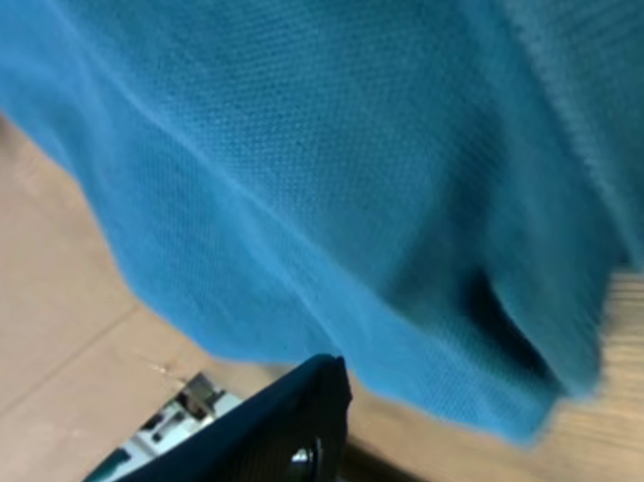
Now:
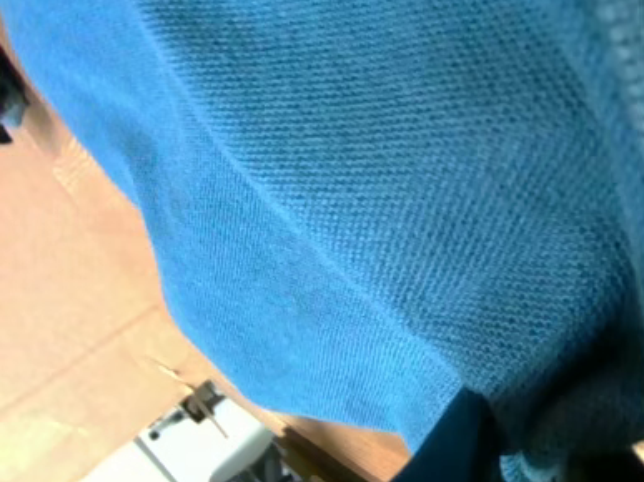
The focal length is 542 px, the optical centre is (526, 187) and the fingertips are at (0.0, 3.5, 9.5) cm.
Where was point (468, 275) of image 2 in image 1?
[358, 176]
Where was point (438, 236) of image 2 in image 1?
[321, 140]
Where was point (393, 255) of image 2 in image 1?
[286, 164]
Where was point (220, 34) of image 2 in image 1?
out of view
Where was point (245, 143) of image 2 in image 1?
[136, 76]
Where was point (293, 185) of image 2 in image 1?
[187, 109]
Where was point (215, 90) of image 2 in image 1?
[98, 27]
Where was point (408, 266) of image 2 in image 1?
[300, 175]
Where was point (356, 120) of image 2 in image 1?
[233, 41]
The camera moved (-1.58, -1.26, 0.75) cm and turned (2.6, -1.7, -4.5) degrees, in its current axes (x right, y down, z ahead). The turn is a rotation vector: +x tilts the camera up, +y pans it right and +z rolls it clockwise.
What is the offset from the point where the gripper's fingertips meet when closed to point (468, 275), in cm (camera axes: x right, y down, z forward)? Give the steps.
In image 1: (358, 176)
Lens distortion: small
Corrected for the turn = (358, 176) rotated by (-2.6, 1.7, 4.5) degrees = (376, 188)
Disparity in x = 376 − 468 = -92 px
Pixels from centre = 376 − 526 = -150 px
Depth = (focal length × move right − pixels from centre × move ahead) ÷ disparity = (542 × (-1.58) − (-150) × 0.75) ÷ (-92) = (-856.36 − (-112.5)) ÷ (-92) = -743.86 ÷ (-92) = 8.1 cm
Right of the camera = (x − centre x) × depth ÷ focal length = (468 − 526) × 8.1 ÷ 542 = -0.9 cm
Down from the camera = (y − centre y) × depth ÷ focal length = (275 − 187) × 8.1 ÷ 542 = 1.3 cm
From the fingertips = (right, down, depth) − fingertips = (-0.9, 1.3, 8.1) − (0.0, 3.5, 9.5) = (-0.9, -2.2, -1.4) cm
Would closing now pinch that exact spot? no
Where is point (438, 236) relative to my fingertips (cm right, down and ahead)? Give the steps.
In image 1: (321, 140)
Lens distortion: small
Corrected for the turn = (321, 140) rotated by (-2.6, 1.7, 4.5) degrees = (343, 150)
Disparity in x = 343 − 438 = -95 px
Pixels from centre = 343 − 526 = -183 px
Depth = (focal length × move right − pixels from centre × move ahead) ÷ disparity = (542 × (-1.58) − (-183) × 0.75) ÷ (-95) = (-856.36 − (-137.25)) ÷ (-95) = -719.11 ÷ (-95) = 7.6 cm
Right of the camera = (x − centre x) × depth ÷ focal length = (438 − 526) × 7.6 ÷ 542 = -1.2 cm
Down from the camera = (y − centre y) × depth ÷ focal length = (236 − 187) × 7.6 ÷ 542 = 0.7 cm
From the fingertips = (right, down, depth) − fingertips = (-1.2, 0.7, 7.6) − (0.0, 3.5, 9.5) = (-1.2, -2.8, -1.9) cm
Would closing now pinch that exact spot? no
